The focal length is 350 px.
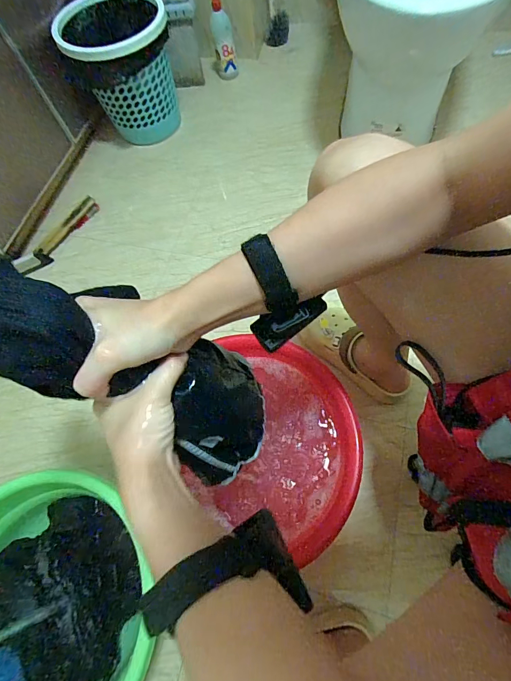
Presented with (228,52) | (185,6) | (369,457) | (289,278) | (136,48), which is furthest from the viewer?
(228,52)

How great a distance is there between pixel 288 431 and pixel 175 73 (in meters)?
1.036

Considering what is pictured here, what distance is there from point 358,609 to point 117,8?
135.7 cm

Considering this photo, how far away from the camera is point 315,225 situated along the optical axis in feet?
0.858

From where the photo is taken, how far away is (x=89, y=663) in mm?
537

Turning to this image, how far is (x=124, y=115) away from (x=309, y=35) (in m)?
0.597

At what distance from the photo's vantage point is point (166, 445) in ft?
0.902

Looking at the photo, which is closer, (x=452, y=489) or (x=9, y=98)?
(x=452, y=489)

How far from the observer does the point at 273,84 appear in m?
1.079

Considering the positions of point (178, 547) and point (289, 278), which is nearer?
point (178, 547)

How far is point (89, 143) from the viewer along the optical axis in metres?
0.972

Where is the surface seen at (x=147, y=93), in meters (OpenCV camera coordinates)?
(-0.271, -0.622, 0.872)

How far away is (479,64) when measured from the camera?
0.966 meters

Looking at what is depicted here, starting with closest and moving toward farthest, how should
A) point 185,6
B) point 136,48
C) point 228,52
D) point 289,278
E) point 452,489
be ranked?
point 289,278, point 452,489, point 136,48, point 185,6, point 228,52

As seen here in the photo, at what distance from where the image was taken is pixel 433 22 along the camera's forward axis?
1.867ft

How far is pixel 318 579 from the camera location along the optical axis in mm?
602

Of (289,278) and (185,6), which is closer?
(289,278)

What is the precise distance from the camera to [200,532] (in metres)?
0.242

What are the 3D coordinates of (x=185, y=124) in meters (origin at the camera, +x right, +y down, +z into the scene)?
(-0.206, -0.640, 1.030)

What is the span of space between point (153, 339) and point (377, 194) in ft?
0.641

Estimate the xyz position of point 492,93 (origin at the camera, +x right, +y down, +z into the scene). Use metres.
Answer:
(0.716, -0.747, 1.021)

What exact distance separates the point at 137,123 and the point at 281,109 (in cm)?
45.6

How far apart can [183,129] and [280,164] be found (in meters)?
0.322
